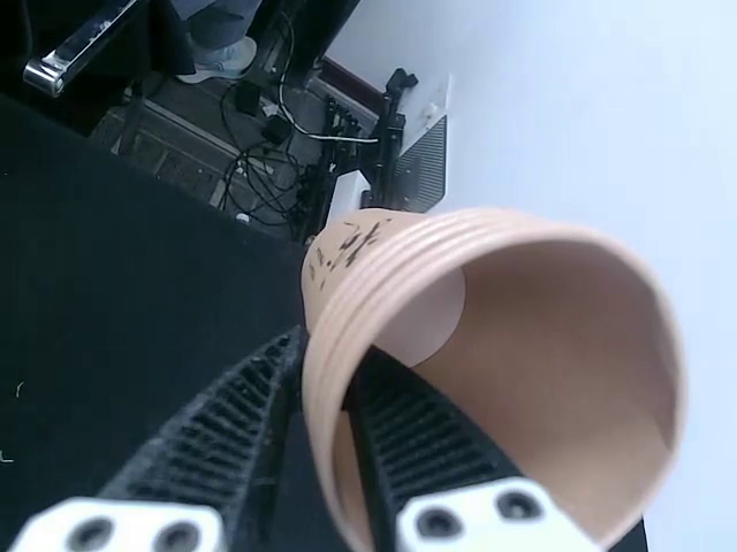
point (160, 280) camera distance = 34.2 cm
point (105, 265) distance from lens = 32.7 cm
point (162, 148) depth from viewpoint = 132.9 cm
sensor-to-point (521, 21) distance = 118.6 cm
